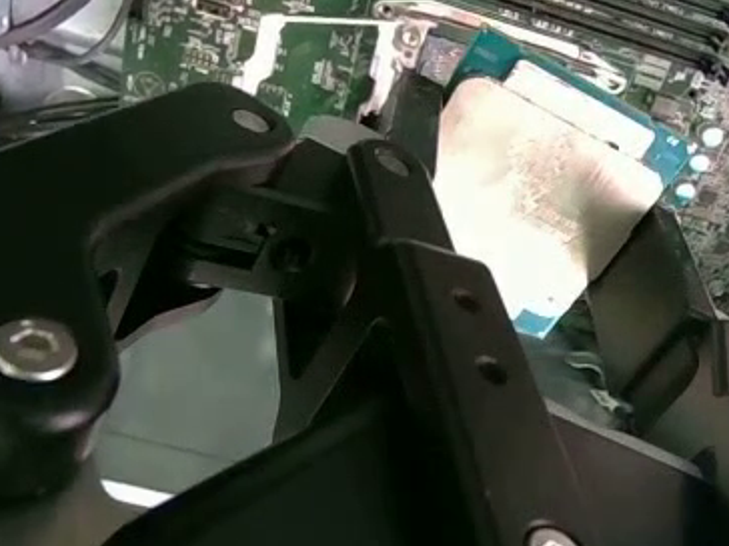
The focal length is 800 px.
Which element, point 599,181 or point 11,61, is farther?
point 11,61

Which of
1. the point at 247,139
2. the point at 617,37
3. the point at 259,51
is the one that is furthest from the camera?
the point at 617,37

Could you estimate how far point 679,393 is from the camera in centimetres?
11.7

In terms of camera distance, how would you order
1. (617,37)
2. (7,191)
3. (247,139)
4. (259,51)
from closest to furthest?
(7,191) < (247,139) < (259,51) < (617,37)

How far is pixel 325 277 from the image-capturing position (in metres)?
0.12

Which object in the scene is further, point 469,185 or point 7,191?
point 469,185

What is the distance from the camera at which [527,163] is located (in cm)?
14.7

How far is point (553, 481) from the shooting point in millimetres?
72

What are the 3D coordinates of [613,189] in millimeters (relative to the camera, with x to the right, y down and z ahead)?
(48, -16, 148)

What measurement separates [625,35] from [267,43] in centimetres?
13.6

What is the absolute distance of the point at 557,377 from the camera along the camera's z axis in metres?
0.35

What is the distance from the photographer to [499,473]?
7.0cm

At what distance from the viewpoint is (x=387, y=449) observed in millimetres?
79

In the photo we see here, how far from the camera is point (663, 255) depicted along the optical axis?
0.462 feet

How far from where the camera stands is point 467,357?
82mm

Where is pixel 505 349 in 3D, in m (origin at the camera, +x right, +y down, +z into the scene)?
(0.015, 0.008, 0.085)

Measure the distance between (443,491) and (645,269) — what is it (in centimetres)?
8.8

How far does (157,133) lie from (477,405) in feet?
0.18

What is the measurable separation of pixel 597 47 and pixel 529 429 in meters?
0.25

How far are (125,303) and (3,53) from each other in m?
0.30

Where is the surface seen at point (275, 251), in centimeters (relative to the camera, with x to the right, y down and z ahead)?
(-1.2, -0.3, 11.4)

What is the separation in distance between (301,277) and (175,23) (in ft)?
0.77
